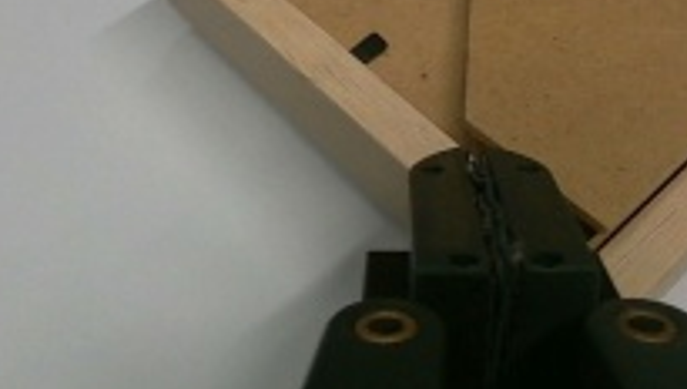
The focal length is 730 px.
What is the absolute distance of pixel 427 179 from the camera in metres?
0.095

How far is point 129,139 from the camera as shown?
16.3 centimetres

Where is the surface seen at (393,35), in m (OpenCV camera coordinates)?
(0.009, -0.029, 0.133)

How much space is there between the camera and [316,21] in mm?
137

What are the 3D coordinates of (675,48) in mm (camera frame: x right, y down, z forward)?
(59, -26, 124)

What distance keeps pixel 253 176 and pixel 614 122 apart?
74 millimetres

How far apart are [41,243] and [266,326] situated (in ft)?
0.168

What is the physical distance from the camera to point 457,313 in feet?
0.249

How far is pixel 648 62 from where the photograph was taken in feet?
0.403

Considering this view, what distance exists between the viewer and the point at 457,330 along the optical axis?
0.076 meters

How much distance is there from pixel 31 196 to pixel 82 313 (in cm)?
3.1

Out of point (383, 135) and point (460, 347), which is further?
point (383, 135)

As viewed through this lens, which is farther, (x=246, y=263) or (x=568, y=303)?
(x=246, y=263)

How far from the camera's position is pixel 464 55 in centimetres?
12.9

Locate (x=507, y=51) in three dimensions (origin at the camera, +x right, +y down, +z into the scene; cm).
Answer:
(2.9, -2.5, 12.7)

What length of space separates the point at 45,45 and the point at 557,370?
15.1cm

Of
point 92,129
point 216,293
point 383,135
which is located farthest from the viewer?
point 92,129

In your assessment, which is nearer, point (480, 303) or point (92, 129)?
point (480, 303)

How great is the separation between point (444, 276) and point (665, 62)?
0.073m

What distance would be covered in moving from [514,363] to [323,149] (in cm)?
8.5

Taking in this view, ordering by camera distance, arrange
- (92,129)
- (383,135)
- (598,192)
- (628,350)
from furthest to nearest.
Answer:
(92,129), (383,135), (598,192), (628,350)

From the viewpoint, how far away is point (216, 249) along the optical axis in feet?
0.482

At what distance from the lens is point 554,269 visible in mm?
72
